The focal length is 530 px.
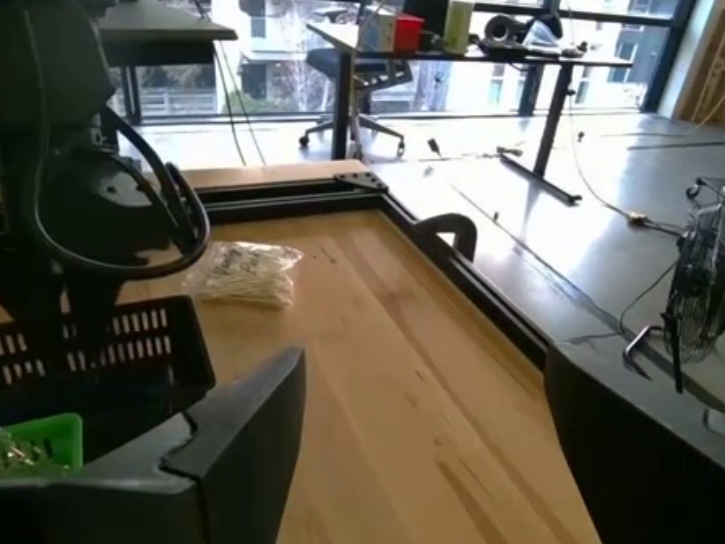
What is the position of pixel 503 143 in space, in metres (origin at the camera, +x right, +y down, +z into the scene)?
(1.048, -0.949, 3.832)

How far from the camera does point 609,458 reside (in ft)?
0.26

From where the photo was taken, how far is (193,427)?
6.9 centimetres

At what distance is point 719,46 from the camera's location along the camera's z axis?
424.8 centimetres

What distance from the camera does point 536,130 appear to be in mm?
4026

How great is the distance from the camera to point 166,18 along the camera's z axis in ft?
3.31

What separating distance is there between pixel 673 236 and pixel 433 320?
2787 millimetres

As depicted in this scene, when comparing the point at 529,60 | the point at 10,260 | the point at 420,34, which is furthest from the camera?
the point at 529,60

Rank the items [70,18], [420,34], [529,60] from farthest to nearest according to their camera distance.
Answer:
[529,60], [420,34], [70,18]

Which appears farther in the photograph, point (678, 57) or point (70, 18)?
point (678, 57)

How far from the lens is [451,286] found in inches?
22.56

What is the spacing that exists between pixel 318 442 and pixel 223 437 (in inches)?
13.04

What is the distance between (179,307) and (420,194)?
2663 millimetres

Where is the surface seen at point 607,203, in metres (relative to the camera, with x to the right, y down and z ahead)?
(1.473, -0.409, 3.074)

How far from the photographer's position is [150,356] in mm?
429

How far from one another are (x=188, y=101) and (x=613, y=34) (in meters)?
3.41

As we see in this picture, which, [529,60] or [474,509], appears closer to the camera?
[474,509]

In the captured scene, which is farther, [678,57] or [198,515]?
[678,57]

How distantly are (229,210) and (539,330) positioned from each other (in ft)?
1.29

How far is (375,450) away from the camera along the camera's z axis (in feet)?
1.24

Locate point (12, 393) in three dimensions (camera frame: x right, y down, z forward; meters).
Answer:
(-0.255, 0.089, 0.389)

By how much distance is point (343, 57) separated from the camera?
7.999ft

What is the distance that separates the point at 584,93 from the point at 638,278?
2646 millimetres
